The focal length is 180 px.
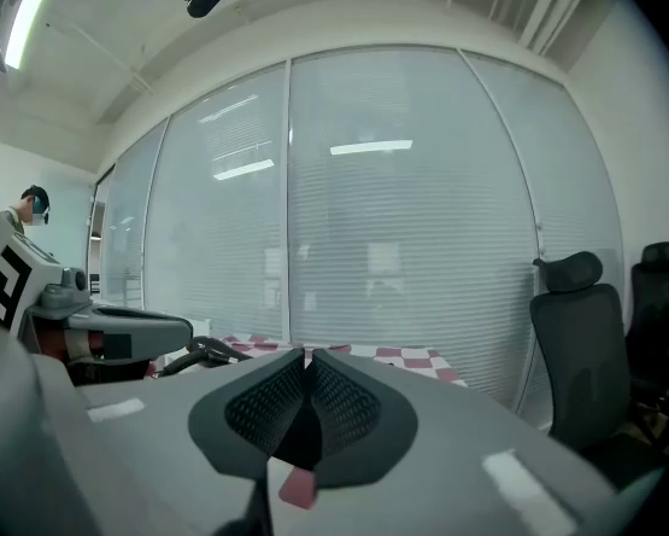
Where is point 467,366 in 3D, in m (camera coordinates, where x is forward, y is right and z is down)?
(0.601, 0.531, 0.385)

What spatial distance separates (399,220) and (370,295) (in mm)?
295

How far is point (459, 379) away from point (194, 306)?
109.7 centimetres

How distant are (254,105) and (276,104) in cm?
14.8

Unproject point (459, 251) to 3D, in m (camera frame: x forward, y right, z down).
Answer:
(0.619, 0.468, -0.058)

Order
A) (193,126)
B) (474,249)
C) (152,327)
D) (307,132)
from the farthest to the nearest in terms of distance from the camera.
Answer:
1. (193,126)
2. (307,132)
3. (474,249)
4. (152,327)

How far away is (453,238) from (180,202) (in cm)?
136.2

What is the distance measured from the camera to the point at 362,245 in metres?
0.672

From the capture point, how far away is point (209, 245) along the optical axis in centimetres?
75.5

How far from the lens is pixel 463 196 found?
2.021 ft

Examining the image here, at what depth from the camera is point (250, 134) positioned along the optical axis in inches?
29.18

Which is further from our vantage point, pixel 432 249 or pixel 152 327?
pixel 432 249

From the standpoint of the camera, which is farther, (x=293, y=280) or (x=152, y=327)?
(x=293, y=280)

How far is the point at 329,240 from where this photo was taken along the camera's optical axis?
0.688m

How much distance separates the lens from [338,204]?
68.4 centimetres

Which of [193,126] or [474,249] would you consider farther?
[193,126]

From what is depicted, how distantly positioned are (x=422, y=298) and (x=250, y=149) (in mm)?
1011

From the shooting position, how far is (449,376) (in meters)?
0.407

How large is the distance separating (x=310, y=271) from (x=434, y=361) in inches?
20.66

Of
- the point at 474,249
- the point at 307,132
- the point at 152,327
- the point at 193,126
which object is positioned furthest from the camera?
the point at 193,126

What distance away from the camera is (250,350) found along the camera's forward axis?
583 millimetres

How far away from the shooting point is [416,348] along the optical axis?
60.5 cm

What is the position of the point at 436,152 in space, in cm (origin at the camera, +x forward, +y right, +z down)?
(62.9, 42.9, -46.2)
